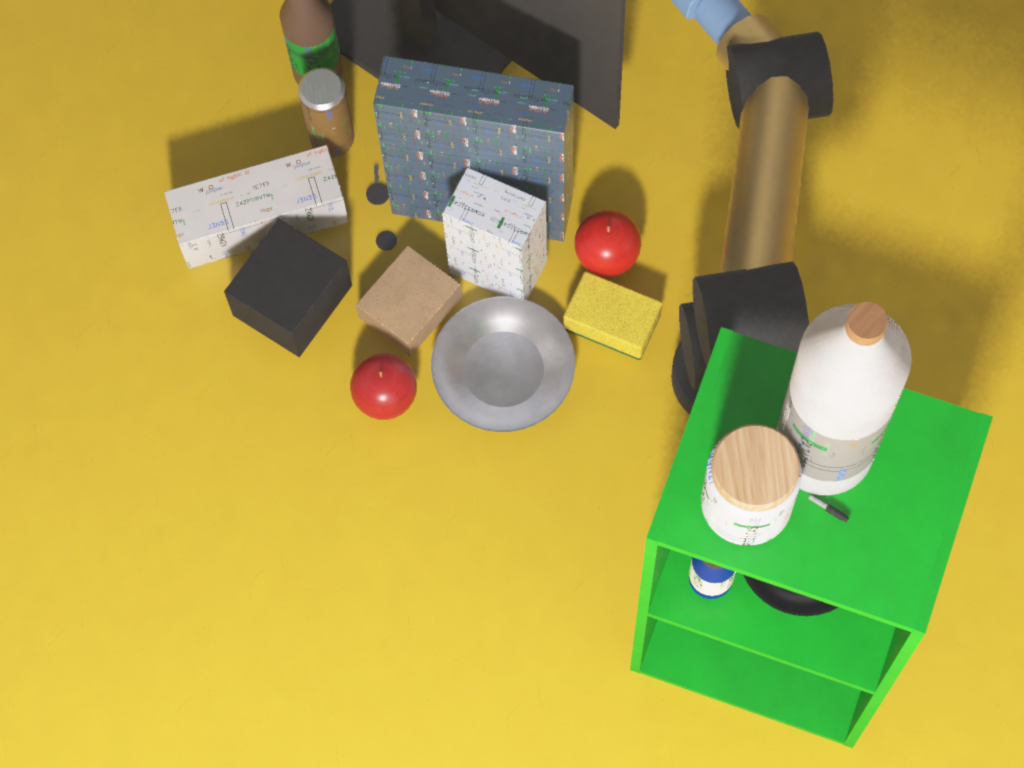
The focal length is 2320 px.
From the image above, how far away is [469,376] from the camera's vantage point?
2628 millimetres

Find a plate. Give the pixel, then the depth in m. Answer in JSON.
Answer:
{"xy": [503, 364], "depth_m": 2.632}

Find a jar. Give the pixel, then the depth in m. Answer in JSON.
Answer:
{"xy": [751, 484], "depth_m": 1.915}

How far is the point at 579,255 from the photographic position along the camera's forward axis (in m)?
2.633

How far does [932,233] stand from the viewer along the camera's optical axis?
105.47 inches

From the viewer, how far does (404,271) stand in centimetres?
263.2

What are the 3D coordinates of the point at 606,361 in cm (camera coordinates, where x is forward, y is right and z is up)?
(263.5, 10.7, 2.6)

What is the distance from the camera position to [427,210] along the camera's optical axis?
267.2 cm

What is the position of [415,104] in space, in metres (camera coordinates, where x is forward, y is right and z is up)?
(2.429, -0.101, 0.293)

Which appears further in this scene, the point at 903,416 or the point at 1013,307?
the point at 1013,307

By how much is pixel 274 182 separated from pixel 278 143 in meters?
0.110

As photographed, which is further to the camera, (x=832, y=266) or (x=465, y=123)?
(x=832, y=266)

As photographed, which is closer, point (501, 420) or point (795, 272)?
point (795, 272)

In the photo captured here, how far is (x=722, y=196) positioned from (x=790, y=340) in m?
0.429

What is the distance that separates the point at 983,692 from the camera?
98.40 inches

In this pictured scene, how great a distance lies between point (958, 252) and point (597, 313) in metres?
0.428

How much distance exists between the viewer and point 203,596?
255.3 centimetres

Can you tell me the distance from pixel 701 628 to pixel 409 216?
27.20 inches

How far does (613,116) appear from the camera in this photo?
8.566ft
